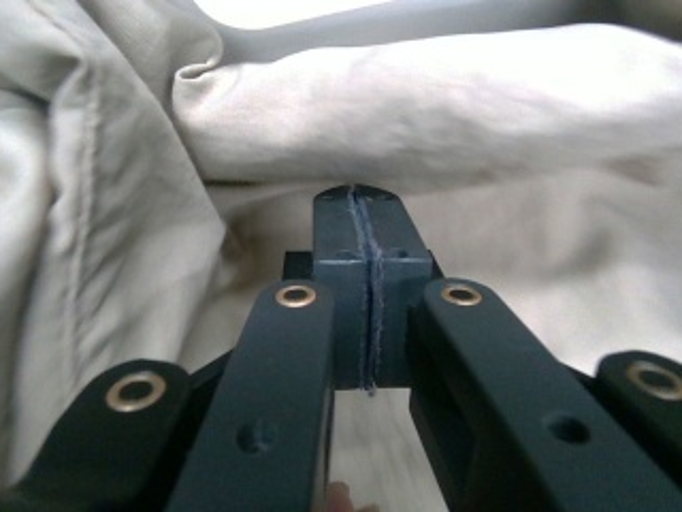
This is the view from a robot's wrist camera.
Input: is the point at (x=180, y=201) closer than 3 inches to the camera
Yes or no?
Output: no
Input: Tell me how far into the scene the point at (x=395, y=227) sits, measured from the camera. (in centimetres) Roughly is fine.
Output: Its depth is about 10 centimetres.
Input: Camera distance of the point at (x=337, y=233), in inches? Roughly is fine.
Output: Approximately 4 inches.
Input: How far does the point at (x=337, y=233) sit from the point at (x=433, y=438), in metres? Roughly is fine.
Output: That's roughly 0.05 metres.
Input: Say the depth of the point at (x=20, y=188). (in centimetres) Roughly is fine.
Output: The point at (x=20, y=188) sits about 11 centimetres away.
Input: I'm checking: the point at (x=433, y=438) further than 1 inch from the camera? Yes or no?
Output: yes
